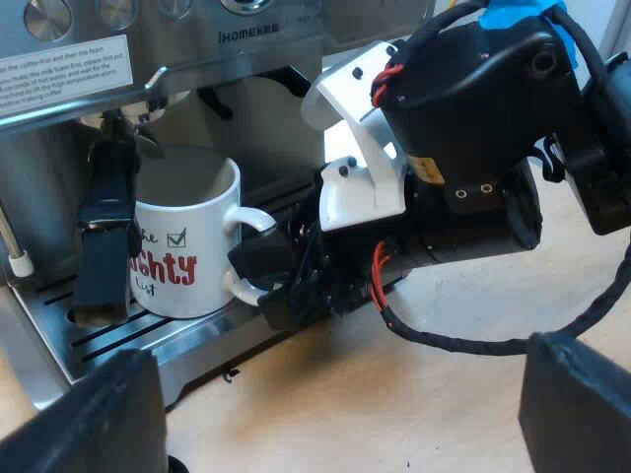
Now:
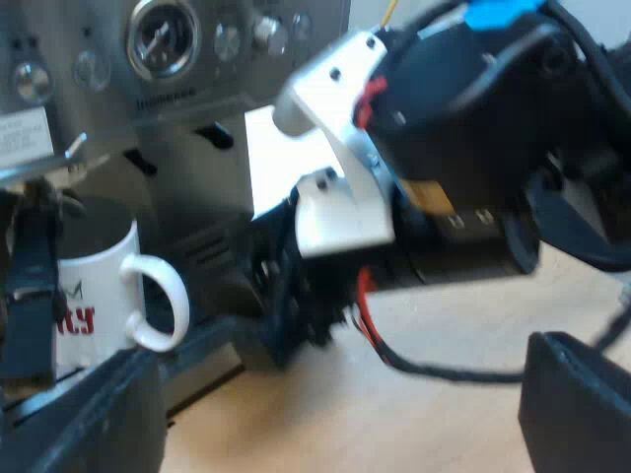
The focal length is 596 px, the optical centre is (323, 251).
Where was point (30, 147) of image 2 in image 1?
[109, 76]
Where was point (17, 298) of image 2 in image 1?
[92, 226]
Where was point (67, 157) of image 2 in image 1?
[146, 89]
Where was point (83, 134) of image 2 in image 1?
[163, 66]
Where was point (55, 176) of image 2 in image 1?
[133, 111]
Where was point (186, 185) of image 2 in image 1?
[261, 135]
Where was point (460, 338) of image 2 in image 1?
[537, 312]
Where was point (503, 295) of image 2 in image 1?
[586, 270]
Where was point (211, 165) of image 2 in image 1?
[287, 115]
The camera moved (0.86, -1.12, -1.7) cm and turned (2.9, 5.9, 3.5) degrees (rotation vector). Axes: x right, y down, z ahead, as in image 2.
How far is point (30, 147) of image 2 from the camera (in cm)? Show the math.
In image 1: (109, 76)
Lens distortion: small
Without the rotation = (109, 76) rotated by (-2.9, -5.9, -3.5) degrees = (30, 117)
Parallax in y = 117 − 147 = -30 px
Pixels from centre = 117 − 251 = -134 px
Depth = (focal length × move down − pixels from centre × move ahead) / parallax = (596 × (-1.12) − (-134) × (-1.7)) / (-30) = (-667.52 − 227.8) / (-30) = -895.32 / (-30) = 29.8 cm
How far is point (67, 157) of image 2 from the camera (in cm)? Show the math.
In image 1: (146, 89)
Lens distortion: small
Without the rotation = (146, 89) rotated by (-2.9, -5.9, -3.5) degrees = (70, 129)
Parallax in y = 129 − 157 = -28 px
Pixels from centre = 129 − 251 = -122 px
Depth = (focal length × move down − pixels from centre × move ahead) / parallax = (596 × (-1.12) − (-122) × (-1.7)) / (-28) = (-667.52 − 207.4) / (-28) = -874.92 / (-28) = 31.2 cm
